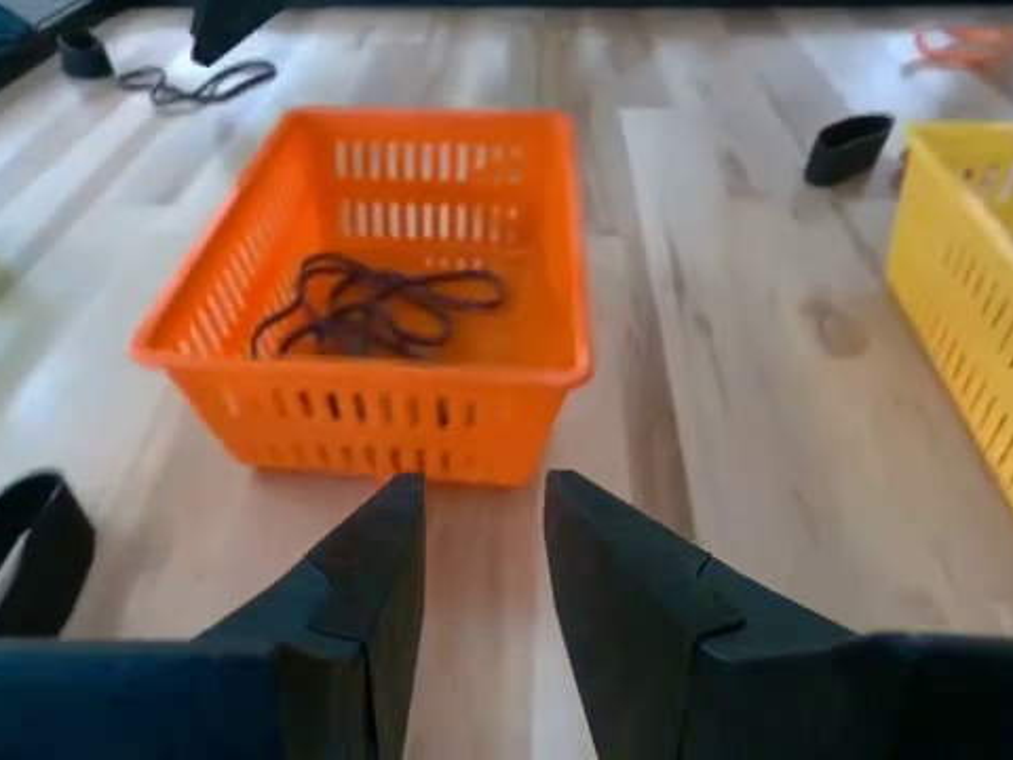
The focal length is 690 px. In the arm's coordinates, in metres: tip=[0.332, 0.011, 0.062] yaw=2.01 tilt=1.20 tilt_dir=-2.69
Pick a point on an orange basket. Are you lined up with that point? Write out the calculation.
Orange basket: pixel (385, 298)
Spot straight below the gripper: (489, 705)
Gap right in the picture ~ -0.031 m
Gap up in the picture ~ 0.151 m
Picture right, in the arm's axes = (cos(yaw), sin(yaw)) = (cos(2.01), sin(2.01)) = (-0.425, 0.905)
Picture up, in the arm's axes = (-sin(yaw), cos(yaw)) = (-0.905, -0.425)
Move = gap right * picture right + gap up * picture up = -0.031 * (-0.425, 0.905) + 0.151 * (-0.905, -0.425) = (-0.123, -0.092) m
Goal = tip + move = (0.332, 0.011) + (-0.123, -0.092) = (0.209, -0.081) m
Distance to move = sqrt((-0.123)**2 + (-0.092)**2) = 0.154 m
Lined up (within 0.02 m)? 0.154 >= 0.02, so no
